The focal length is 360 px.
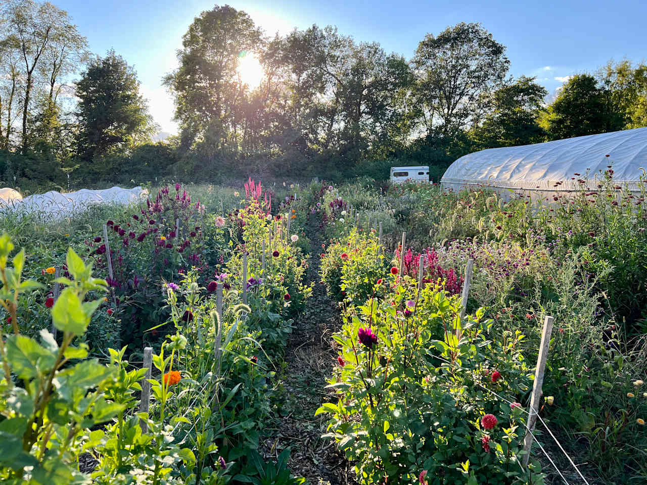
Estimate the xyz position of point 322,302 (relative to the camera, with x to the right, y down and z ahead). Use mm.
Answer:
(-10, 821, 4844)

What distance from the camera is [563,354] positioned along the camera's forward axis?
7.91 feet

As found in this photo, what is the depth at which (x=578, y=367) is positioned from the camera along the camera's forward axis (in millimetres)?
2332

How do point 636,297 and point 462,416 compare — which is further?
point 636,297

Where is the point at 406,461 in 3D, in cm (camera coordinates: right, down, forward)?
(40, 106, 173)

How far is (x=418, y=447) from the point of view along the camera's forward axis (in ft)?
5.32

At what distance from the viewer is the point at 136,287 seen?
320cm

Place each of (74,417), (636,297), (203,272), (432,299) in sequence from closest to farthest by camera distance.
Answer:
(74,417), (432,299), (636,297), (203,272)

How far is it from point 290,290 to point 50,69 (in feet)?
74.3

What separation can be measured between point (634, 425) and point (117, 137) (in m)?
24.1

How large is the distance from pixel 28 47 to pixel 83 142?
5013mm

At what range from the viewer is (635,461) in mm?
1939

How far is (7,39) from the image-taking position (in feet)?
57.7

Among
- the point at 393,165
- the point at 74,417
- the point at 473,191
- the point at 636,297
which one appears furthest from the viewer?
the point at 393,165

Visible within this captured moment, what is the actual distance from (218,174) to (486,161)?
45.3 ft

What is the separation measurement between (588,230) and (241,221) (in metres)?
5.19

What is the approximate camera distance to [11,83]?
59.2 ft

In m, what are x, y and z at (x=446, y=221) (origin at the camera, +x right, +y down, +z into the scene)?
(2.17, -0.37, 6.29)

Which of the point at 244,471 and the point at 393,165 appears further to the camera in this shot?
the point at 393,165

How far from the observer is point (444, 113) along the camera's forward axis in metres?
25.1

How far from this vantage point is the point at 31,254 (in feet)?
10.5

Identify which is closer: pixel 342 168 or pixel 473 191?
pixel 473 191

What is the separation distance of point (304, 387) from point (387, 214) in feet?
16.2
